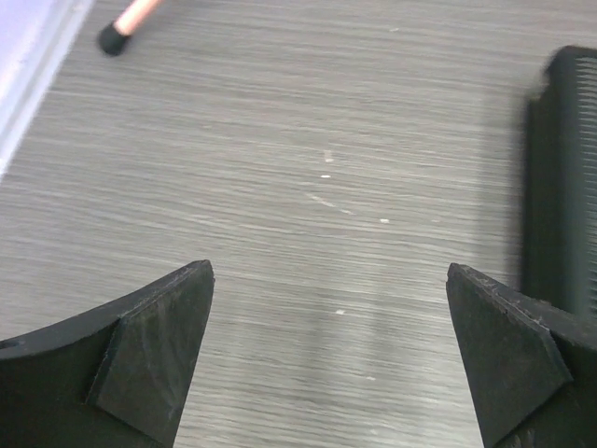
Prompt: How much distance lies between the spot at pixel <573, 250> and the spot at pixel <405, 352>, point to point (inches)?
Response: 4.5

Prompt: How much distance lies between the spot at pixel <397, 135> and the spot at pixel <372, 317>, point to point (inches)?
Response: 5.5

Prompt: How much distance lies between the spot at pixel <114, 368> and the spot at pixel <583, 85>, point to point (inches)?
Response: 11.8

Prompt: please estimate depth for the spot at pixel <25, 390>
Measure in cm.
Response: 6.5

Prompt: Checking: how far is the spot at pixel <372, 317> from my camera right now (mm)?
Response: 257

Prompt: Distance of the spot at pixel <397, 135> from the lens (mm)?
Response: 306

